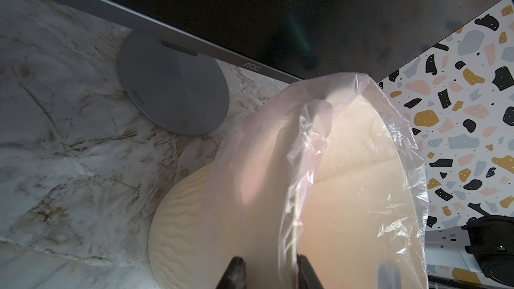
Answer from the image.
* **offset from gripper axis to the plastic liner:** 0.004 meters to the right / 0.038 meters up
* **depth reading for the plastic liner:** 0.079 meters
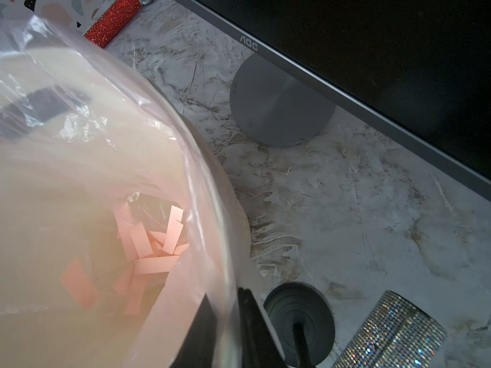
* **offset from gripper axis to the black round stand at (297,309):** 0.110 meters to the right / 0.233 meters down
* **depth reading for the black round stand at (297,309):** 0.333 meters
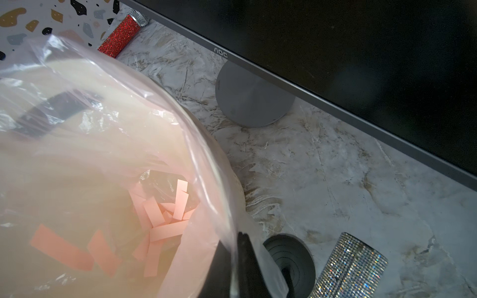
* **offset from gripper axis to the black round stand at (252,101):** 0.038 meters to the right / 0.001 meters up
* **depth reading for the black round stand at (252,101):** 0.400 meters
